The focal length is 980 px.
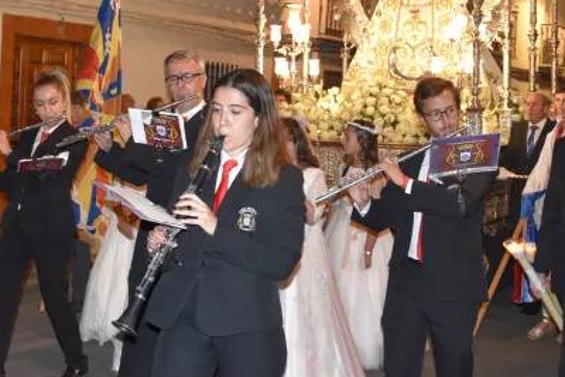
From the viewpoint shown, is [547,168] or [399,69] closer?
[547,168]

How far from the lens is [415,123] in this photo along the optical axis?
36.3ft

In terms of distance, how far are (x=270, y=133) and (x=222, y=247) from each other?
1.89 ft

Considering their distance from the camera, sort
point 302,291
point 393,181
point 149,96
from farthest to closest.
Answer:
point 149,96, point 302,291, point 393,181

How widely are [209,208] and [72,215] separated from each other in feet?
9.72

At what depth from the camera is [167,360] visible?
157 inches

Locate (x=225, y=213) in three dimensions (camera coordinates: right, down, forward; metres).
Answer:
(-0.23, 0.10, 4.01)

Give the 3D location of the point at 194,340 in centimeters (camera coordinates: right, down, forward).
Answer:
(-35, 61, 397)

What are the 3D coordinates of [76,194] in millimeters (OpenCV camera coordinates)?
(-1954, 52, 9297)

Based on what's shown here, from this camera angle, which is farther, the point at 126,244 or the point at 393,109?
the point at 393,109

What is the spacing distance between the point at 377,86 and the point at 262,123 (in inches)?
310

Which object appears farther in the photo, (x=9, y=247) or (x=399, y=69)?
(x=399, y=69)

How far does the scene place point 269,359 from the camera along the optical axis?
157 inches

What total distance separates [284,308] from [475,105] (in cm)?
520

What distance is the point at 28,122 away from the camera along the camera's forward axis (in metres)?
13.6

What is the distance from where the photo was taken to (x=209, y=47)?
55.0 feet

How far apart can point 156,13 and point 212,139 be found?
11205 millimetres

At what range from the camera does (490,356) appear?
27.2ft

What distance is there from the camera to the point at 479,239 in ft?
16.9

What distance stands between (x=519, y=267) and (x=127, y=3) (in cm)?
760

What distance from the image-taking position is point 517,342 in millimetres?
8871

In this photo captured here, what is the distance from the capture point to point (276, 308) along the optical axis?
160 inches

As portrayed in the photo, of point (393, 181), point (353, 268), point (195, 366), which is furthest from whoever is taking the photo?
point (353, 268)
